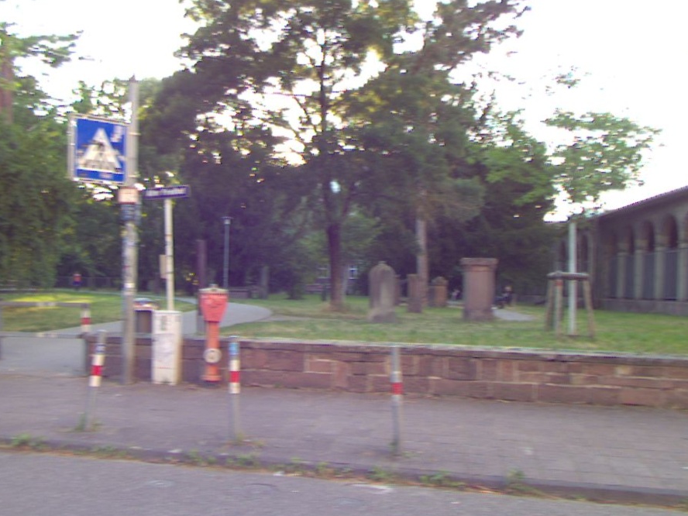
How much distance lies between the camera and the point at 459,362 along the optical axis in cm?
958

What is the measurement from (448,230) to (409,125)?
70.0ft

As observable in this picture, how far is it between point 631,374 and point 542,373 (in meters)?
0.98

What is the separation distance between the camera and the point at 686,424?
812cm

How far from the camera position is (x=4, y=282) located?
88.5ft

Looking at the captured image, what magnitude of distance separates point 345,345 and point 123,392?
112 inches

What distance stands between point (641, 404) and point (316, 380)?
12.5 ft

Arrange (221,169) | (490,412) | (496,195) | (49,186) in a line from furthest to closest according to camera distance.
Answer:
(496,195) > (221,169) > (49,186) > (490,412)

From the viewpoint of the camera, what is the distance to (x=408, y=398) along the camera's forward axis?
354 inches

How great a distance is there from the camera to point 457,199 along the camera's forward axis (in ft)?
91.8

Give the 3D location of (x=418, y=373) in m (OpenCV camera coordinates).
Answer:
(0.91, 1.39, 9.64)

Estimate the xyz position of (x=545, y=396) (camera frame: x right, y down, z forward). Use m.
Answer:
(2.38, 1.59, 9.33)

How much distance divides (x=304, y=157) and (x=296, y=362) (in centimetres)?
1584

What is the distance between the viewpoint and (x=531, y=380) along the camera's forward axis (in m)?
9.48

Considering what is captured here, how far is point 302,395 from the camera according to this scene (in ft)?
29.3

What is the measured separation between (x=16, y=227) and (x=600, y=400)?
1913 centimetres

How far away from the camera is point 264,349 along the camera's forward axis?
992cm

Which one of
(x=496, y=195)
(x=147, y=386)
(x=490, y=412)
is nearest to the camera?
(x=490, y=412)

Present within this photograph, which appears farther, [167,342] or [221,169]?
[221,169]

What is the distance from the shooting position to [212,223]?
5057 cm

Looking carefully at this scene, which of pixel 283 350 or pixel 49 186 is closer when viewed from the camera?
pixel 283 350

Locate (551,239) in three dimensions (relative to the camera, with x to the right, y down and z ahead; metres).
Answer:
(13.69, -1.11, 52.99)

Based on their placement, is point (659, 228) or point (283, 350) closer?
point (283, 350)
